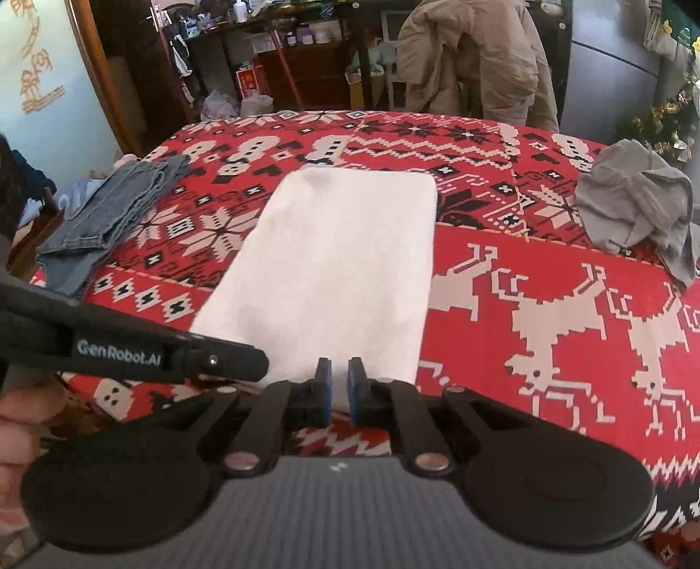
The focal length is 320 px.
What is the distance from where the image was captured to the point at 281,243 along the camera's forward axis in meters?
0.231

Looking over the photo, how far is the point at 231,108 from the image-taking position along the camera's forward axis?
1870 millimetres

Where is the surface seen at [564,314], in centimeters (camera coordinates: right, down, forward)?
(17.8, 2.2, 20.9)

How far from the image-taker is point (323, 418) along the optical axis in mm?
95

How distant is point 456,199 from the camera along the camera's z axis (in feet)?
1.038

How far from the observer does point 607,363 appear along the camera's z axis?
0.174 metres

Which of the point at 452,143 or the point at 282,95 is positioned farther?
the point at 282,95

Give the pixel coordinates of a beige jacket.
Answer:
(473, 57)

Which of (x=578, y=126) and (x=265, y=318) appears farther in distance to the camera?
(x=578, y=126)

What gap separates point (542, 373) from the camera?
184 mm

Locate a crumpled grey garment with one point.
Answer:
[634,210]

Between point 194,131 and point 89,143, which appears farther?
point 89,143

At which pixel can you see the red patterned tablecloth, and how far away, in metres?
(546, 262), 0.244 metres

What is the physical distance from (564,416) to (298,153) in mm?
431

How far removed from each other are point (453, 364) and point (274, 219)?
0.565 ft

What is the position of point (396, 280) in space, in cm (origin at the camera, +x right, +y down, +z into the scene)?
(3.7, -0.4, 20.0)

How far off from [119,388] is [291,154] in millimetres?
365

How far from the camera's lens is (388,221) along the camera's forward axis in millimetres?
235

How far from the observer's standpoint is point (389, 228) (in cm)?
22.9

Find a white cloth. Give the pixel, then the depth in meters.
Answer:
[341,262], 0.213 meters

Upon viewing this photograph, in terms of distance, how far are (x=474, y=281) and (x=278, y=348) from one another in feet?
0.528
